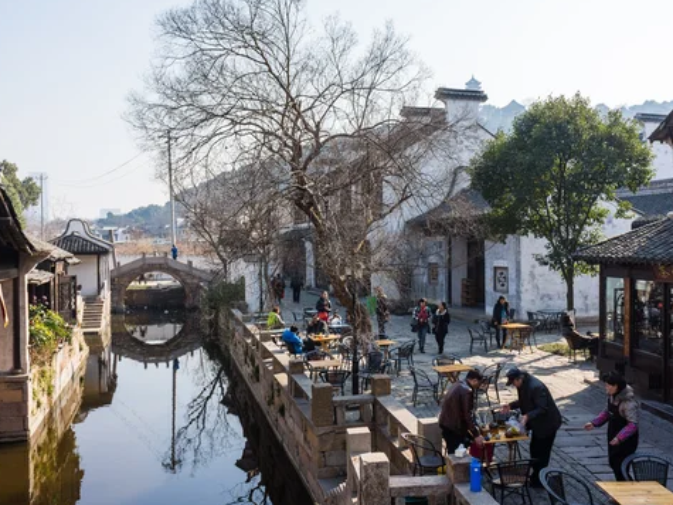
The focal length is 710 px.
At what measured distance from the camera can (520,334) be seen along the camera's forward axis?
62.1 feet

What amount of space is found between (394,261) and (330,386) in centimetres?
1365

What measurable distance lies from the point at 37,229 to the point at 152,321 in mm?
35056

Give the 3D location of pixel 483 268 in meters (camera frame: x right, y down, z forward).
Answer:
(6.19, 0.68, 29.73)

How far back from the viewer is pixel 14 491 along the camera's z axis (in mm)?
12166

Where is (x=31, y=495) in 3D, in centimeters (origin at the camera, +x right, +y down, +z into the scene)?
(-516, 412, 1223)

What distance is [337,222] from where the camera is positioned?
15.7 m

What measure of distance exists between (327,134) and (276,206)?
1.97 metres

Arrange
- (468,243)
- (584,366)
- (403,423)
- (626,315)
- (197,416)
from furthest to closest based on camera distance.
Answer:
(468,243) → (197,416) → (584,366) → (626,315) → (403,423)

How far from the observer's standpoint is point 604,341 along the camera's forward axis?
14.9 meters

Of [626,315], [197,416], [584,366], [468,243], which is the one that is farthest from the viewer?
[468,243]

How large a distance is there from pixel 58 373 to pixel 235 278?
1507 cm

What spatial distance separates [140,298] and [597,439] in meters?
39.1

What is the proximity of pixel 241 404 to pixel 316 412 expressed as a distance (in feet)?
31.3

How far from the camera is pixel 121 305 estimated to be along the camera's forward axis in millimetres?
43328

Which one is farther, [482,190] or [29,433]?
[482,190]

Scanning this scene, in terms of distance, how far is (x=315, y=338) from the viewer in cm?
1751

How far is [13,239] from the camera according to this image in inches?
516

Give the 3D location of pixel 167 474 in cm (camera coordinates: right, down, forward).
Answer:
(-339, 447, 1446)

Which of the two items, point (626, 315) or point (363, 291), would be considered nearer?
point (626, 315)

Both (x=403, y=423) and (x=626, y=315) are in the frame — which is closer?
(x=403, y=423)

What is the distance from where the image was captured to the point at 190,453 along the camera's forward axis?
16.1 m

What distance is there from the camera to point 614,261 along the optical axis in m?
13.6
